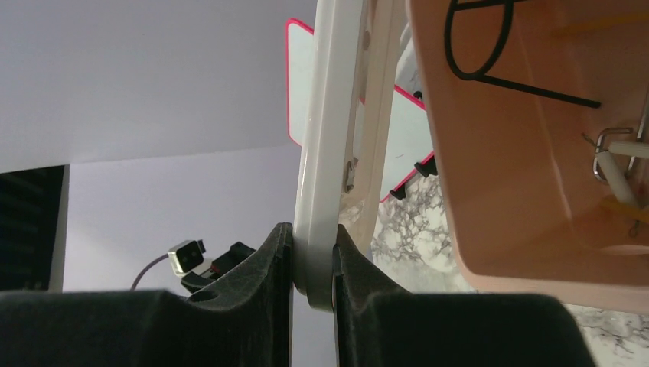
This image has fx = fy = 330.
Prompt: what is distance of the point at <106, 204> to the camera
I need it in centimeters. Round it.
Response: Roughly 103cm.

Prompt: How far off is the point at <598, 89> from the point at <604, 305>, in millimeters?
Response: Roughly 222mm.

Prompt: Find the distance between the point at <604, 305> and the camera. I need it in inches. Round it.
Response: Roughly 6in.

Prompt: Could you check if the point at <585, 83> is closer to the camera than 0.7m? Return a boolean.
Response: True

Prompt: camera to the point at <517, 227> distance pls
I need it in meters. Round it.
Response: Roughly 0.27m.

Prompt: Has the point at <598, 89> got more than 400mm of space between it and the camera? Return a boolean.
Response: False

